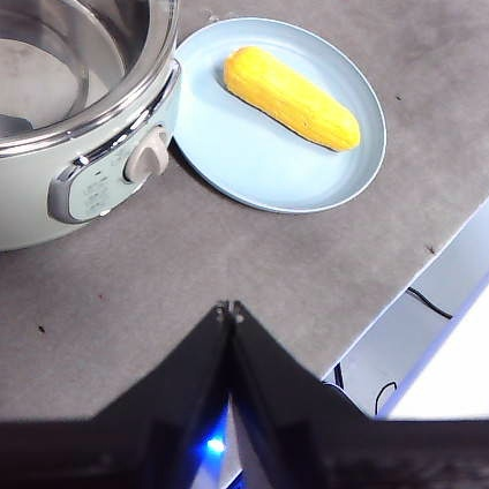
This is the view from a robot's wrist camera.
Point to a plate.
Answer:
column 255, row 166
